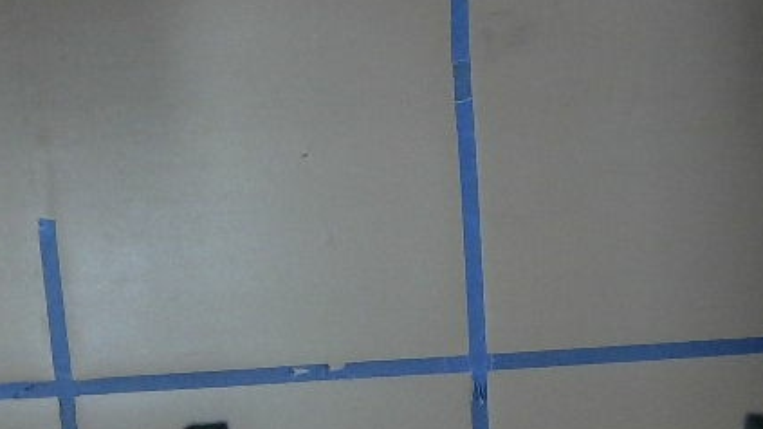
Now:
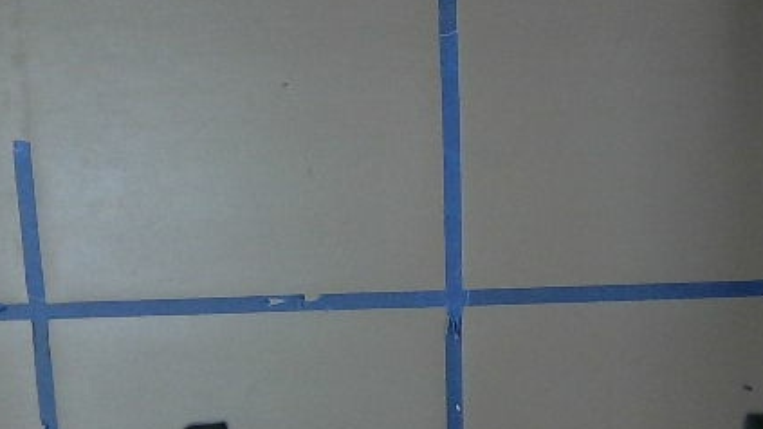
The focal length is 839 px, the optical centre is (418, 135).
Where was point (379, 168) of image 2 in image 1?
[400, 235]
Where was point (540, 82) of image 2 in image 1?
[556, 144]
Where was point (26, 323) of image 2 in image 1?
[53, 401]
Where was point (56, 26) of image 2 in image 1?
[79, 106]
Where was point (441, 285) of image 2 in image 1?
[464, 350]
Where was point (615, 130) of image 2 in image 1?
[633, 190]
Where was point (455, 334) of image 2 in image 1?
[480, 399]
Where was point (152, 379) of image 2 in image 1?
out of view
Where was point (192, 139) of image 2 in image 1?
[213, 212]
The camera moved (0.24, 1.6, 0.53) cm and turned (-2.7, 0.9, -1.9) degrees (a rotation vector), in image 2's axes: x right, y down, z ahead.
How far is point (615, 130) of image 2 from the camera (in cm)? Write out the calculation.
In image 1: (633, 190)
Lens distortion: small
Without the rotation = (633, 190) rotated by (2.7, -0.9, 1.9) degrees = (617, 157)
Shift in y = 157 − 130 = 27 px
Pixels from centre = 157 − 135 = 22 px
Depth = (focal length × move down − pixels from centre × move ahead) ÷ shift = (839 × 1.6 − 22 × 0.53) ÷ 27 = (1342.4 − 11.66) ÷ 27 = 1330.74 ÷ 27 = 49.3 cm
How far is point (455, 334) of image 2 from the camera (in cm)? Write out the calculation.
In image 1: (480, 399)
Lens distortion: small
Without the rotation = (480, 399) rotated by (2.7, -0.9, 1.9) degrees = (458, 358)
Shift in y = 358 − 334 = 24 px
Pixels from centre = 358 − 135 = 223 px
Depth = (focal length × move down − pixels from centre × move ahead) ÷ shift = (839 × 1.6 − 223 × 0.53) ÷ 24 = (1342.4 − 118.19) ÷ 24 = 1224.21 ÷ 24 = 51.0 cm
